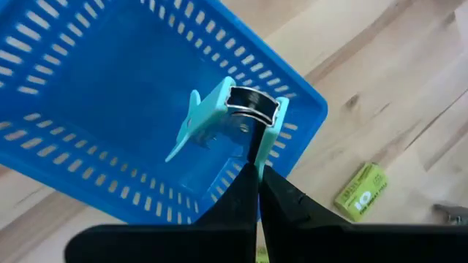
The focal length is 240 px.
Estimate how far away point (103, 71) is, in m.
0.170
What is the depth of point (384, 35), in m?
0.254
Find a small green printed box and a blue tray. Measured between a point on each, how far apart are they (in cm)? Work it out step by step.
Small green printed box: at (355, 200), depth: about 23.9 cm
Blue tray: at (106, 61), depth: about 17.0 cm
Gap across the image: about 24.6 cm
Depth gap = 23.9 - 17.0 = 6.9 cm
Total distance = sqrt(gap across the image^2 + depth gap^2) = sqrt(24.6^2 + 6.9^2) = 25.5 cm
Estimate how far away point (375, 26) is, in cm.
24.9
